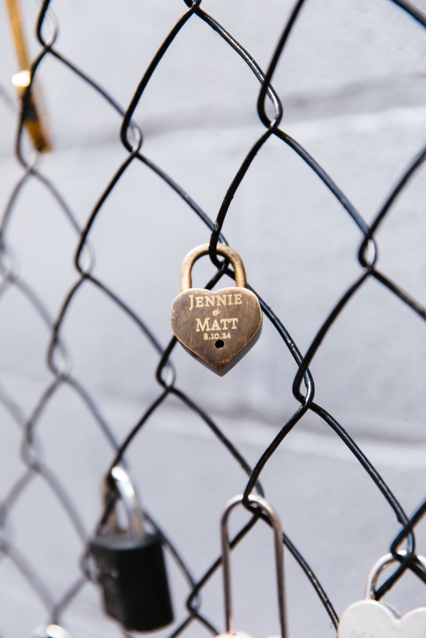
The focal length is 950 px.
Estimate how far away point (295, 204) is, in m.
0.372
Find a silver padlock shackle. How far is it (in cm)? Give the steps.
Location: (127, 500)
Edges: (114, 466), (139, 538)
Apparent size = √((139 - 114)² + (538 - 466)²) = 76 px
Real size ≈ 3.0 cm
Depth = focal length · real size / apparent size = 950 · 3.0 / 76 = 37.5 cm
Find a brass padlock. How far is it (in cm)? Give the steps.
Location: (216, 315)
Edges: (206, 243), (224, 374)
Apparent size = √((224 - 206)² + (374 - 243)²) = 132 px
Real size ≈ 3.8 cm
Depth = focal length · real size / apparent size = 950 · 3.8 / 132 = 27.3 cm
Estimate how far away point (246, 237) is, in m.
0.387
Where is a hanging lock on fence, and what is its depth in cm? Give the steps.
Location: (132, 565)
Edges: (113, 468), (144, 631)
Apparent size = √((144 - 113)² + (631 - 468)²) = 166 px
Real size ≈ 6.3 cm
Depth = focal length · real size / apparent size = 950 · 6.3 / 166 = 36.1 cm
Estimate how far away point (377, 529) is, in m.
0.372
